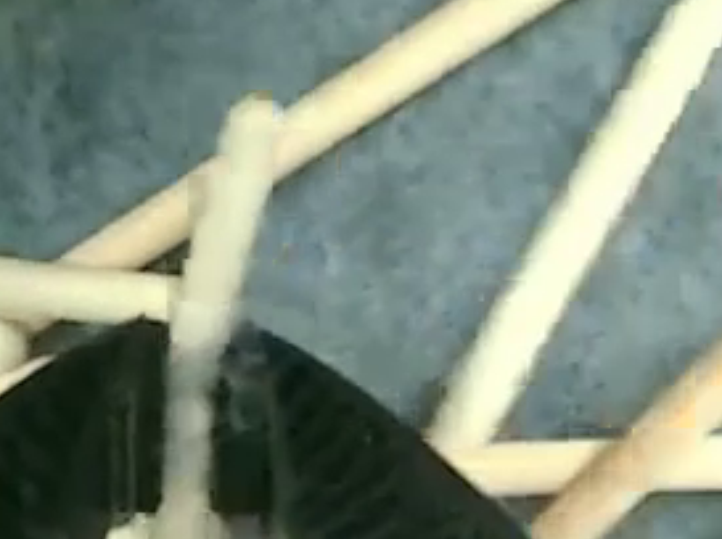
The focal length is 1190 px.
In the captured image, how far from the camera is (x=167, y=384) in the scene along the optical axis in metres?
0.12

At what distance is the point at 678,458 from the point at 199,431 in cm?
5.0

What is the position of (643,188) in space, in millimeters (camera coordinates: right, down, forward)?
(29, -8, 124)

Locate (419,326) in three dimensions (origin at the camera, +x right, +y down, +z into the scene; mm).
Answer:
(6, 6, 131)

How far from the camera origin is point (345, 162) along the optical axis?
0.403 ft

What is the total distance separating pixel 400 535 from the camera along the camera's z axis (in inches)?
3.86

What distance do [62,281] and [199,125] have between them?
22mm

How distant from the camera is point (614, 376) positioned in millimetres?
134

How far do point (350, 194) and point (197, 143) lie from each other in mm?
17

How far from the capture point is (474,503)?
102mm

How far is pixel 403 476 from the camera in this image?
0.10 metres

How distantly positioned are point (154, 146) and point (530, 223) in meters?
0.04

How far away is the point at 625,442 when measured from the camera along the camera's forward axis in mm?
134

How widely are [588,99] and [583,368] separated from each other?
3.1cm

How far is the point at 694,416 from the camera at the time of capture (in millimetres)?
133

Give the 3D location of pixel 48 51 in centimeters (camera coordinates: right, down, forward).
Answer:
(-3.2, -2.2, 11.7)

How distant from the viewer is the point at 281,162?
0.12 m

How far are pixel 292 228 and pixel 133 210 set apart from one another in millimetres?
17
